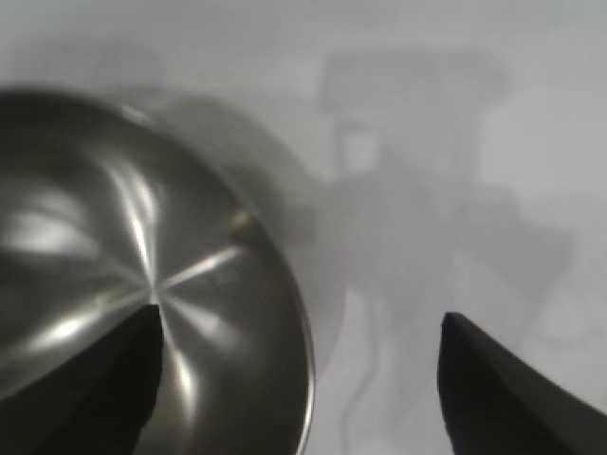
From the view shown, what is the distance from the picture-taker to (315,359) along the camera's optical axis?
23.4 centimetres

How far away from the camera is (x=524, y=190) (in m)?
0.200

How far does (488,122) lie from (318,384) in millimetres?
142

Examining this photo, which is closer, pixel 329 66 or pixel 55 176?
pixel 329 66

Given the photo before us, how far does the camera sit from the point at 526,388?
0.088 meters

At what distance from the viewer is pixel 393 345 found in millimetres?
223

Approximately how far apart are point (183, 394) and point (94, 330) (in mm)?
60

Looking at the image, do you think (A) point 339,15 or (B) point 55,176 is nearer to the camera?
(A) point 339,15

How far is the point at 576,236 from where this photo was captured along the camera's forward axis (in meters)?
0.198

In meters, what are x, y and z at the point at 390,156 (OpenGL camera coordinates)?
(0.036, 0.026, -0.210)

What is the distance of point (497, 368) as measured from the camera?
0.095 metres

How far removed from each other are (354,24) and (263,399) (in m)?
0.187

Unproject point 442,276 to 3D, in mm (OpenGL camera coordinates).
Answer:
(59, -26, -213)

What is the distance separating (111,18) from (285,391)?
0.202 meters

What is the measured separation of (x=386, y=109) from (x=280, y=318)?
11.2cm

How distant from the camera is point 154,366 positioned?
0.114 meters

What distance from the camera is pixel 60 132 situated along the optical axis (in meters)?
0.249

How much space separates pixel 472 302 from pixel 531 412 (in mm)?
135

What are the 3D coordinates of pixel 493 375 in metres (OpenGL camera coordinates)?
(0.036, -0.031, -0.094)

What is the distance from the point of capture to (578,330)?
204mm

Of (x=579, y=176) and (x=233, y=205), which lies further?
(x=233, y=205)
